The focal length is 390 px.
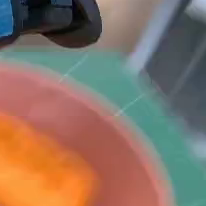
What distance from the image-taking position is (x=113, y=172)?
262 mm

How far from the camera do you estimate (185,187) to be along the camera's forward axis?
42.1cm

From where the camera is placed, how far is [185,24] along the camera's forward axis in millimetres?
1031

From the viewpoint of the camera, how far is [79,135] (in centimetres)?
28.1

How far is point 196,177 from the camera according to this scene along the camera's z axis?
1.447ft

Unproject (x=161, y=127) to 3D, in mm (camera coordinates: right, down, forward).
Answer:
(68, 30, 493)

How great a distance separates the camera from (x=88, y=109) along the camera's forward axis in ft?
0.913

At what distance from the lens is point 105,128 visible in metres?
0.271

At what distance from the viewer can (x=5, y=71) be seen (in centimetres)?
27.9

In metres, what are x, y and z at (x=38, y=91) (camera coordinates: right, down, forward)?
(-0.047, -0.008, 0.286)

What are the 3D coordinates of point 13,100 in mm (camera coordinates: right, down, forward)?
(-66, -2, 286)

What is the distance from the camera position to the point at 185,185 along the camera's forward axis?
42.4cm
